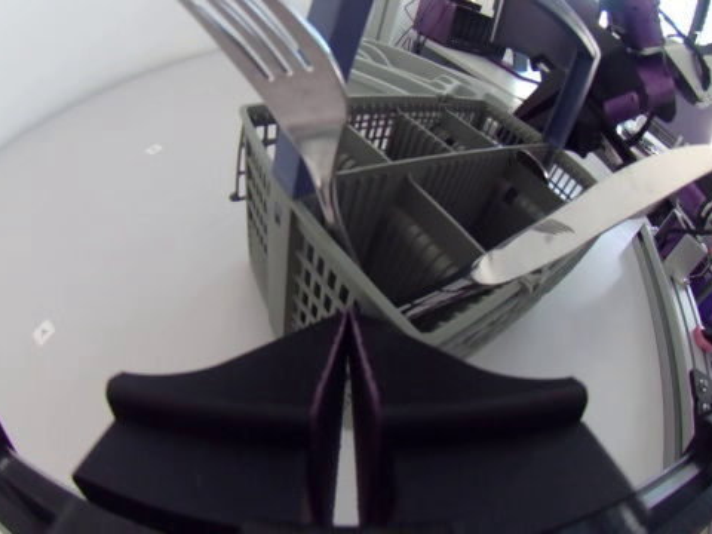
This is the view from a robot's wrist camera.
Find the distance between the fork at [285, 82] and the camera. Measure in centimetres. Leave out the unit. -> 8.4
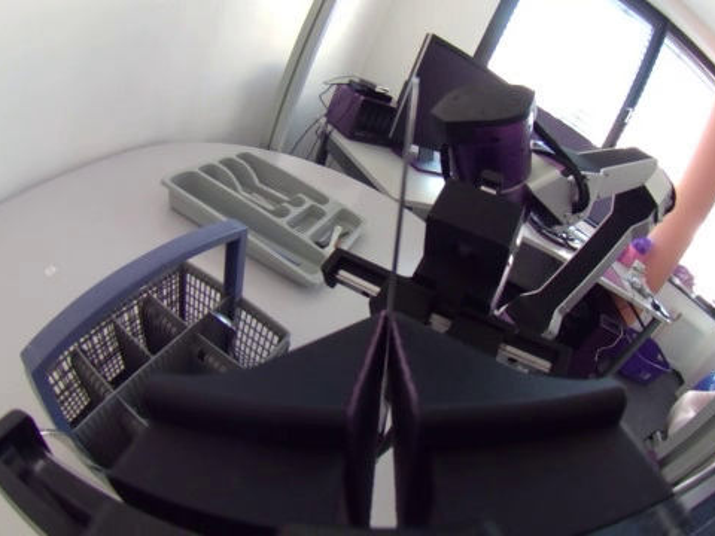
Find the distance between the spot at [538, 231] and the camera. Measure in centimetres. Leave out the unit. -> 136.7
